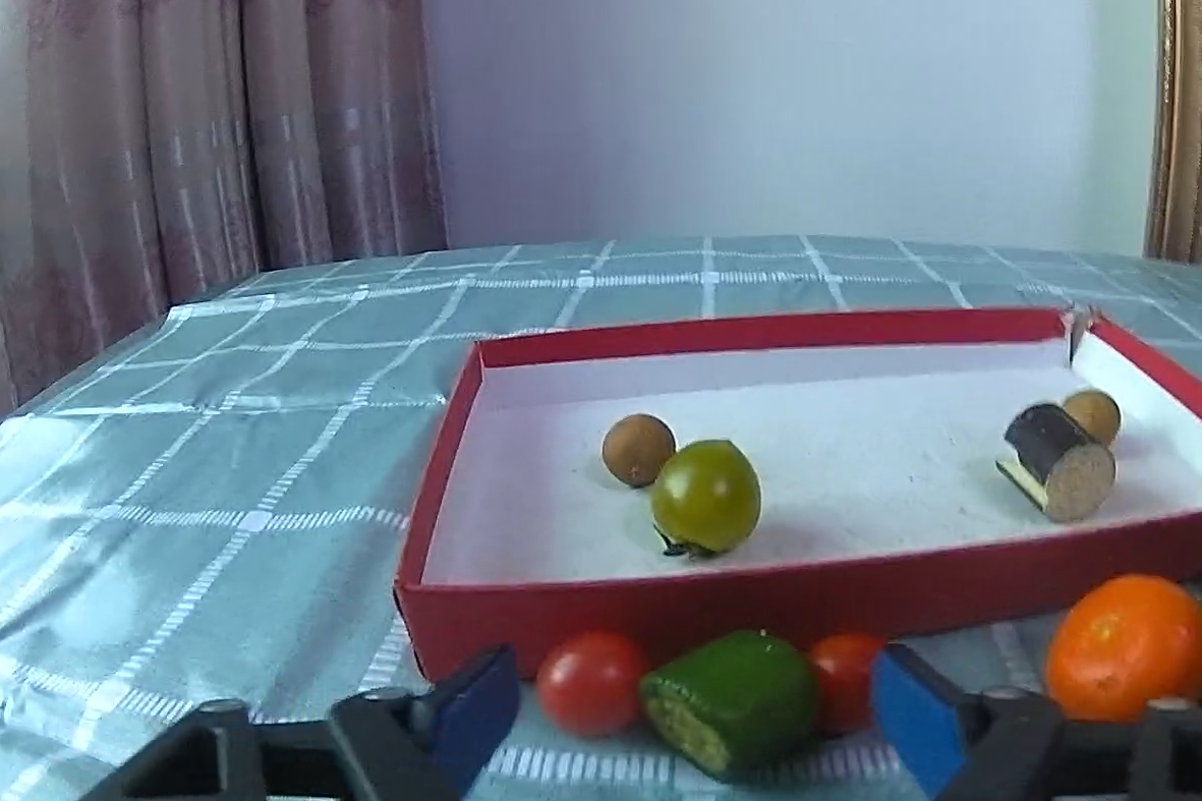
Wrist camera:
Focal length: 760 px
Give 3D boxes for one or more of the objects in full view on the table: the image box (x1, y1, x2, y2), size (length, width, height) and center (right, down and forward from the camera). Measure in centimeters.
green cucumber piece: [638, 631, 818, 780], [3.4, 2.5, 2.7], [2.9, 7.2, 15.4] cm
red cherry tomato: [535, 632, 649, 737], [2.6, 1.4, 2.1], [-0.3, 7.0, 17.2] cm

